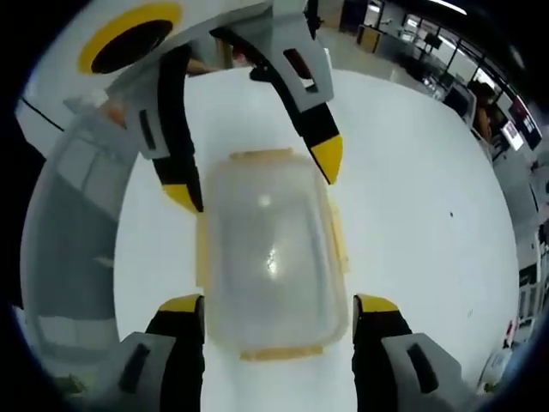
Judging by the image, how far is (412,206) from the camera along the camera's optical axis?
23.2cm

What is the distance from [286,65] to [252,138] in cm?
21.3

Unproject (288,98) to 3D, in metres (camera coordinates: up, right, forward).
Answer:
(0.059, 0.006, 0.082)

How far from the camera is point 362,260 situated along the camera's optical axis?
7.87 inches

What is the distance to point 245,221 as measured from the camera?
0.212m

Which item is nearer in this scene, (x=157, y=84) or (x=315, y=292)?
(x=157, y=84)

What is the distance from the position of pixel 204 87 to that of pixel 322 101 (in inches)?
16.54

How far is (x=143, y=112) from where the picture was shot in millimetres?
67

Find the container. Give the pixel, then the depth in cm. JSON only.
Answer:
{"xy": [270, 257], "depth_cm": 19.3}

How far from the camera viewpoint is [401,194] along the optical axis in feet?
0.784

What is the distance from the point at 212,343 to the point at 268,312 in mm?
79

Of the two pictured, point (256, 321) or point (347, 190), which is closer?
point (256, 321)

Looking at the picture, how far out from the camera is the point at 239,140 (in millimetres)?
269

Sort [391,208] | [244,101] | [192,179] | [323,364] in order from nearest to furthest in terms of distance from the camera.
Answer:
[192,179] < [323,364] < [391,208] < [244,101]

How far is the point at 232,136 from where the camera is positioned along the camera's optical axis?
273 millimetres

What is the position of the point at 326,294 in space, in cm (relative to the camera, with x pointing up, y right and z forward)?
(-9.4, 5.5, 18.3)

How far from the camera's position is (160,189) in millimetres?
233

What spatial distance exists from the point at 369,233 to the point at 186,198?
0.211 m
